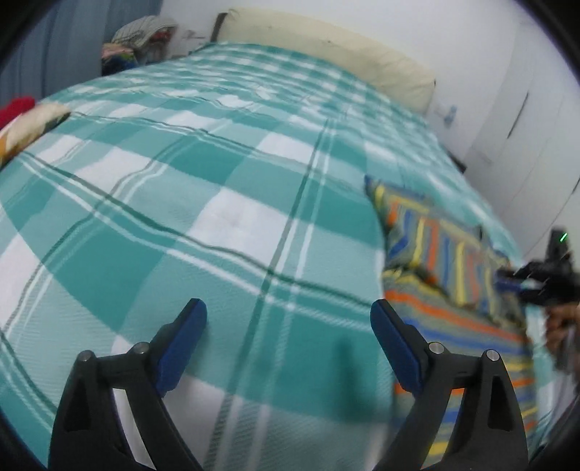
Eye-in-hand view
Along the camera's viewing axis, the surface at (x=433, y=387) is 46 millimetres out.
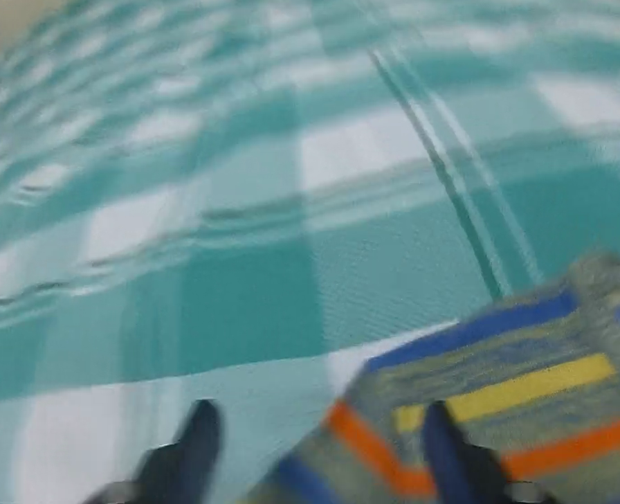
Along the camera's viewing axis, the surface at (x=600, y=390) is 127 millimetres out.
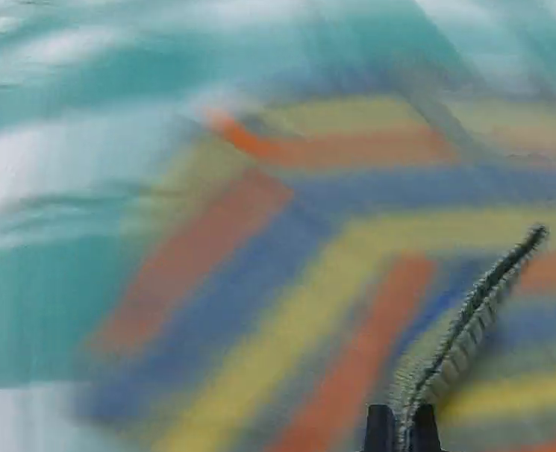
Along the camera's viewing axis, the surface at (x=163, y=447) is 144 millimetres out.
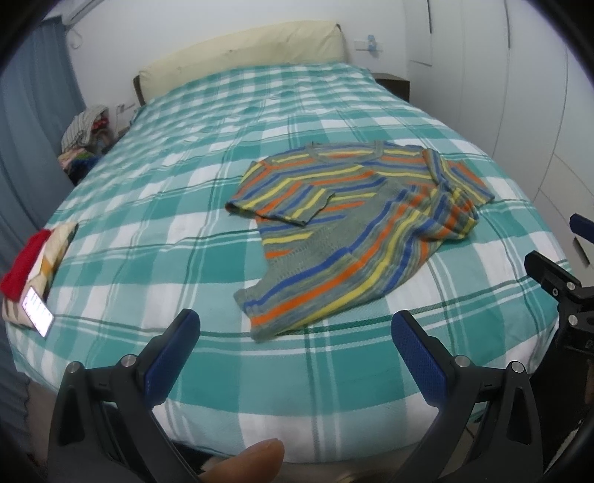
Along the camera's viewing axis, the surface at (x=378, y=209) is 339 millimetres out.
